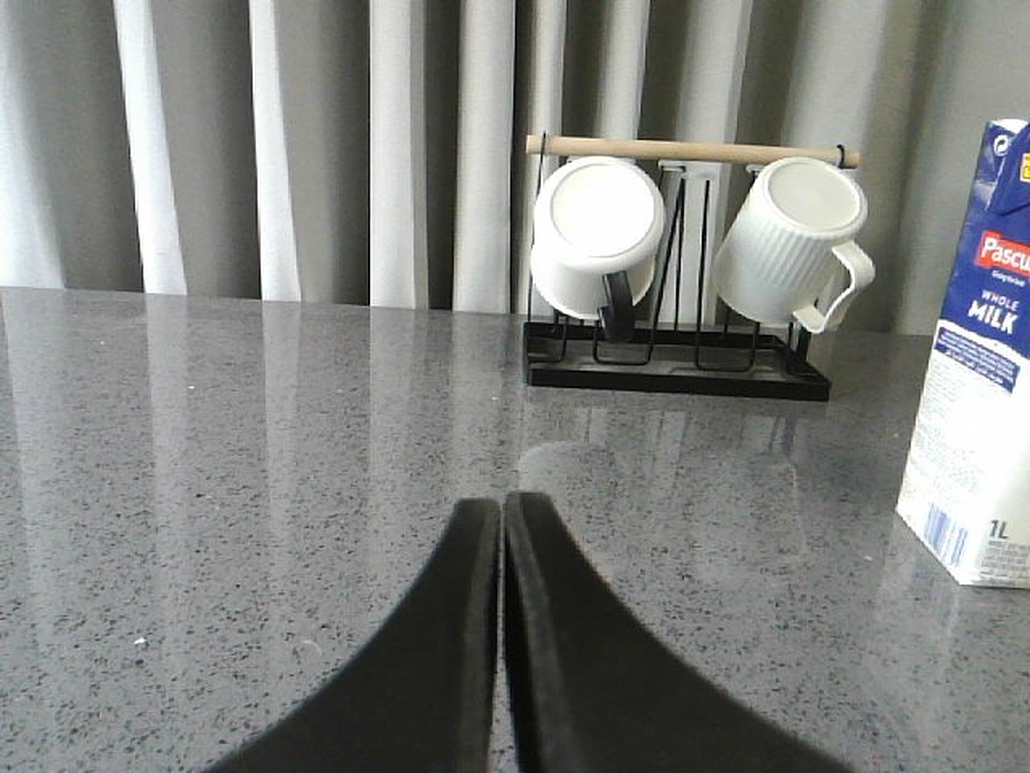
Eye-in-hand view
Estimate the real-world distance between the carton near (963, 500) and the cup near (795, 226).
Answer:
Roughly 21.4 centimetres
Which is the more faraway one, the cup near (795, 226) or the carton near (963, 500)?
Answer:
The cup
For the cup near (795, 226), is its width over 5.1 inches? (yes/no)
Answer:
No
